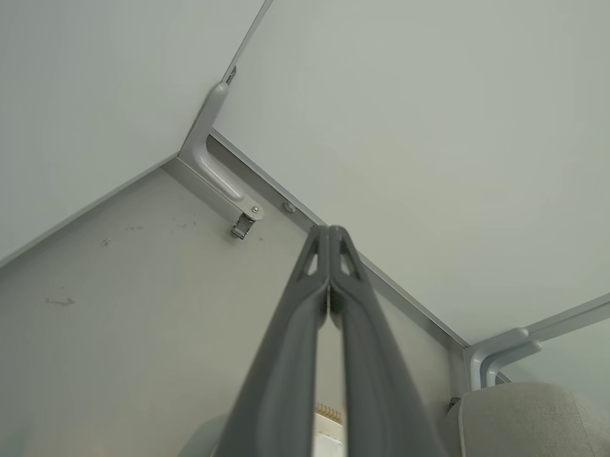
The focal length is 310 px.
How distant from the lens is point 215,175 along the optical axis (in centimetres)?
61.6

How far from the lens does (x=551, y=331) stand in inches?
29.89

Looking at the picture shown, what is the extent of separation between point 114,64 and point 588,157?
0.72 m

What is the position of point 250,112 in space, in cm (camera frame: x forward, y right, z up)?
(65.3, -11.5, 24.8)

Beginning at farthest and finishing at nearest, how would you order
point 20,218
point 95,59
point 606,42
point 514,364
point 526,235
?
point 514,364 → point 526,235 → point 606,42 → point 20,218 → point 95,59

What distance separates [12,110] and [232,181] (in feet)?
1.37

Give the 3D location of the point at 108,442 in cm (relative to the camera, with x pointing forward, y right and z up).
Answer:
(38.6, -24.3, -26.6)

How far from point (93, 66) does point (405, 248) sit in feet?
2.19

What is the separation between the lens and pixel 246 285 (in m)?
0.63

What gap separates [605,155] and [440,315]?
525 millimetres

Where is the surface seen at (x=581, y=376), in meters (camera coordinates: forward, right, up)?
(0.811, 0.778, -0.421)

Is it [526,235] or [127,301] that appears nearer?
[127,301]

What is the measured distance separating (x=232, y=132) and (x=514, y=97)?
0.55 m

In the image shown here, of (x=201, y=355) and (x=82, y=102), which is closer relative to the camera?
(x=82, y=102)

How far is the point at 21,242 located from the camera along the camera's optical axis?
14.33 inches

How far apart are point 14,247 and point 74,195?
8.7 cm

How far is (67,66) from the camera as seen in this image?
23.7 cm

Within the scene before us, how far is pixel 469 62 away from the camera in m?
0.48

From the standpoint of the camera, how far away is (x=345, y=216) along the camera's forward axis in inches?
28.99

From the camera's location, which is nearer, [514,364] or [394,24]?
[394,24]

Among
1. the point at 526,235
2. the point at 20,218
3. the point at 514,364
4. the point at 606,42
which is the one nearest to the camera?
the point at 20,218

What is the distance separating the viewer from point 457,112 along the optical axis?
1.745 feet

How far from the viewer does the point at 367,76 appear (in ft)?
1.78
